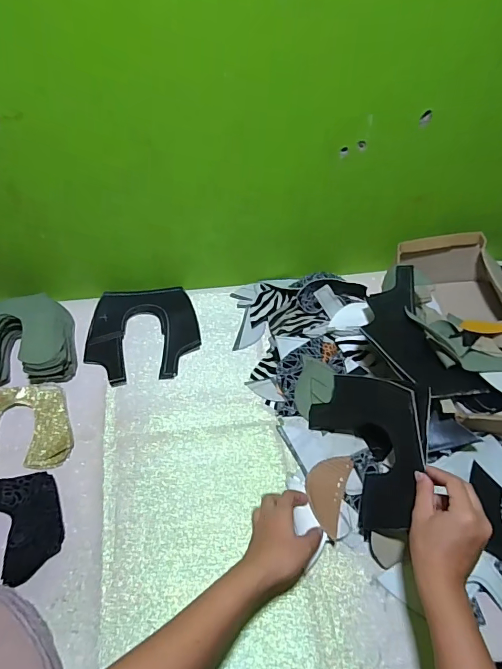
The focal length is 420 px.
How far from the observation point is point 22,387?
2.150ft

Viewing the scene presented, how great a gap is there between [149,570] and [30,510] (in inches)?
6.80

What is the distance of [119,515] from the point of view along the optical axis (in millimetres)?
568

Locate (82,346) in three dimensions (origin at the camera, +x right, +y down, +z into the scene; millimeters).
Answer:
(-286, 21, 709)

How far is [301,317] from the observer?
2.386ft

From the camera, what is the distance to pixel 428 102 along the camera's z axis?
56.5cm

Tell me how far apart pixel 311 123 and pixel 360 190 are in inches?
5.25

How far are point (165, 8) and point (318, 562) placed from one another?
27.60 inches

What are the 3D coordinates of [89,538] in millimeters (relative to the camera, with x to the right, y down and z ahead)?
(-212, 268, 551)

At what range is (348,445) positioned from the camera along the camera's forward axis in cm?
60.3

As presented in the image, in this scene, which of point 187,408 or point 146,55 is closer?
point 146,55

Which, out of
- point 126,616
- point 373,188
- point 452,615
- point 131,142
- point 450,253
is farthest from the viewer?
point 450,253

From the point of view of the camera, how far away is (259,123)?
592 millimetres

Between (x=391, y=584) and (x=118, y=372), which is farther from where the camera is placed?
(x=118, y=372)

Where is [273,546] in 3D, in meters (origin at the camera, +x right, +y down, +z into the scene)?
(0.024, 0.230, 0.455)

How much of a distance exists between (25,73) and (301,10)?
0.336 metres

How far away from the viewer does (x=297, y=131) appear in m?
0.596

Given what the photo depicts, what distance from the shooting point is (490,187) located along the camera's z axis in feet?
2.264

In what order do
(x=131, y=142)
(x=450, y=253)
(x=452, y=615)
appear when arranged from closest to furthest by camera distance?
(x=452, y=615) < (x=131, y=142) < (x=450, y=253)

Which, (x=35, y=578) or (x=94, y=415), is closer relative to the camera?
(x=35, y=578)

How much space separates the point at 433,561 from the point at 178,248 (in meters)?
0.572

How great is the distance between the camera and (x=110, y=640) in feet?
1.594

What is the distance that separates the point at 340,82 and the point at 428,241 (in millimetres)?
308
